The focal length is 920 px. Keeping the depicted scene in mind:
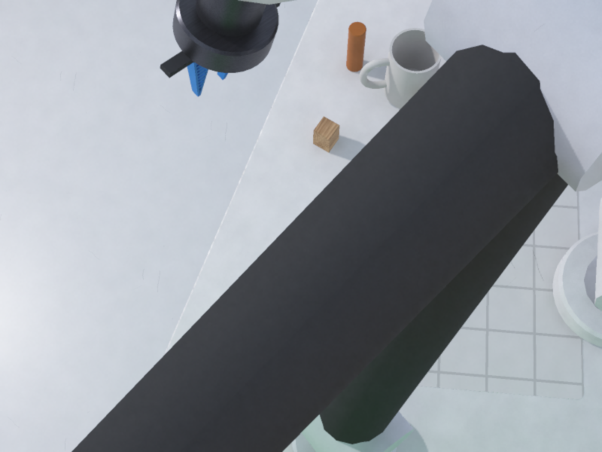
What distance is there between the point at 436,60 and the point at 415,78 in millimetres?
50

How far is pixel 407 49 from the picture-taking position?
47.26 inches

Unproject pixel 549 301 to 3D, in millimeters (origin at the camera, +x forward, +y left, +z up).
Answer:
(1123, -305, -93)

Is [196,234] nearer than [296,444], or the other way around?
[296,444]

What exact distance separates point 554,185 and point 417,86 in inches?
28.98

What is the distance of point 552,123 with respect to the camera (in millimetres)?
372

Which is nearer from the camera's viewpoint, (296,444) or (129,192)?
(296,444)

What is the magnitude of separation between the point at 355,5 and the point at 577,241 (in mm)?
451

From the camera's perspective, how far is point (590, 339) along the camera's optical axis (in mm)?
1090

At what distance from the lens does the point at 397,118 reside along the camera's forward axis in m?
0.396

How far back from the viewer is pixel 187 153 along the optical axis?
2008mm

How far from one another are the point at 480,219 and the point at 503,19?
0.082 m

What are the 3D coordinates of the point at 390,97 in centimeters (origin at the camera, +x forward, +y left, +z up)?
(121.5, -11.9, 17.0)

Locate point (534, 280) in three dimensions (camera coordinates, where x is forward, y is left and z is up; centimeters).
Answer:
(113.3, -28.9, -6.7)

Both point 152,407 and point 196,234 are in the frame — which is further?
point 196,234

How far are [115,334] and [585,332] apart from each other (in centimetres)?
105.7

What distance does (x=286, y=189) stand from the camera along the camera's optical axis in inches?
46.56

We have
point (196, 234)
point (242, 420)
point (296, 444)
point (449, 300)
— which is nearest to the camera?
point (242, 420)

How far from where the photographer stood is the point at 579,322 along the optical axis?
1.079 metres

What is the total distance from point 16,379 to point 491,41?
163.0 centimetres

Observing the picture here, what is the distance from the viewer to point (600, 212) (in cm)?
101.8

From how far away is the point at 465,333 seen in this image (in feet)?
3.639

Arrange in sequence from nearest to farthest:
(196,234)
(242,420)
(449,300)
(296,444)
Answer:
1. (242,420)
2. (449,300)
3. (296,444)
4. (196,234)
